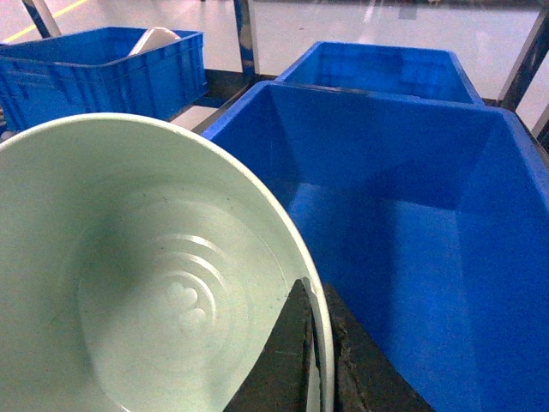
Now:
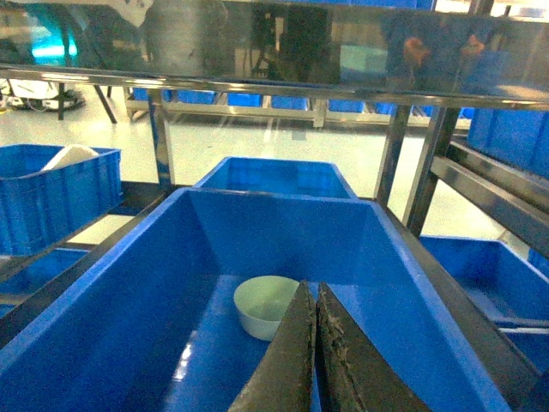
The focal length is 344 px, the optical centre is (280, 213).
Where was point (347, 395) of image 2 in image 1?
on the gripper
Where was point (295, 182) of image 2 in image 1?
[398, 75]
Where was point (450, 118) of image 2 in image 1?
out of view
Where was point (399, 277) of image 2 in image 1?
[531, 222]
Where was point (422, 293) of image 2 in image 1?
out of view
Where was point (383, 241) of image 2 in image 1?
[514, 167]
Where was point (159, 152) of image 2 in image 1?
[243, 35]
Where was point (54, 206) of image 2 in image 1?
[138, 96]
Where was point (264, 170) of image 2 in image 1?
[362, 59]
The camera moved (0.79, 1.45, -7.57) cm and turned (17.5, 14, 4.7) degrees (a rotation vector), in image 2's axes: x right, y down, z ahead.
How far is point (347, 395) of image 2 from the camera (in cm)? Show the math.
Same point in image 1: it moves with the camera, so can't triangulate
Depth by eye ~ 6.2 cm
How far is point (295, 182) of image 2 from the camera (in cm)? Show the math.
Same point in image 1: (398, 75)
Lens distortion: small
Without the rotation = (398, 75) rotated by (-17.5, -14, -4.7) degrees = (298, 186)
Shift in y = 186 - 182 = 4 px, too small to triangulate
Depth by eye ~ 103.5 cm
